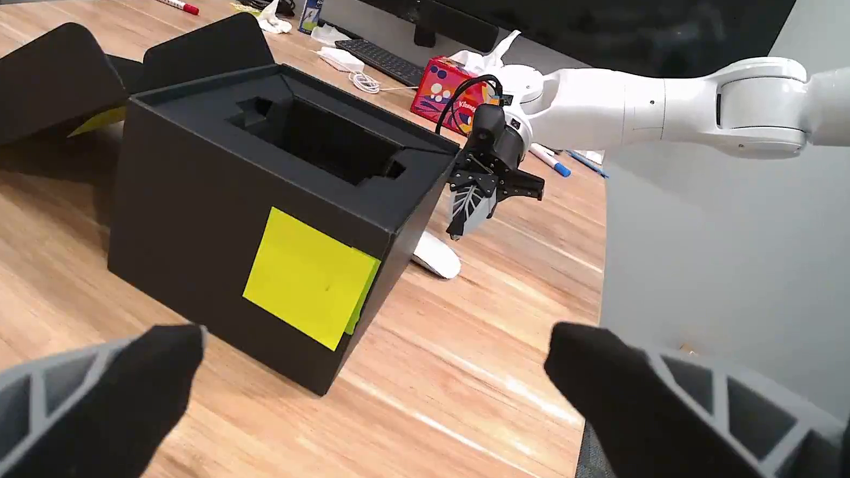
Would you mind estimating how wide the yellow-green sticky note at (x=310, y=284) is? Answer in metres. Answer in JSON.
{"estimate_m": 0.080}
In this picture, how far from the camera is the yellow-green sticky note at (x=310, y=284)? Answer in metres. Answer in JSON.
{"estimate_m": 0.349}
